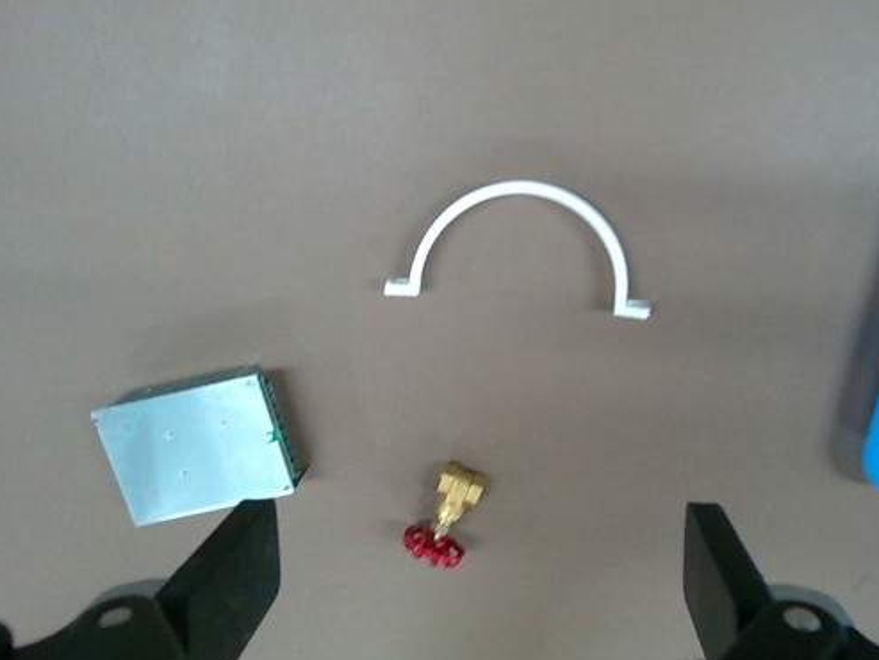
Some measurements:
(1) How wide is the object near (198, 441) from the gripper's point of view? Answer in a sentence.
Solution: It measures about 5.4 in.
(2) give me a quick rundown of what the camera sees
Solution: A silver metal box, a white arched bracket and a small brass valve with a red handwheel are spread out on a plain greyish-brown surface. Part of a blue object shows at the right edge. Two black gripper fingers reach in from the bottom corners.
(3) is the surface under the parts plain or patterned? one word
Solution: Plain
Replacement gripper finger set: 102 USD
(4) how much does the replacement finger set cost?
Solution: The replacement gripper finger set costs 102 USD.
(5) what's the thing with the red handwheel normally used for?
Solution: Controlling fluid flow in a pipe
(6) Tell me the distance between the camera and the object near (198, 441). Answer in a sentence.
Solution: It's 20.4 in away.
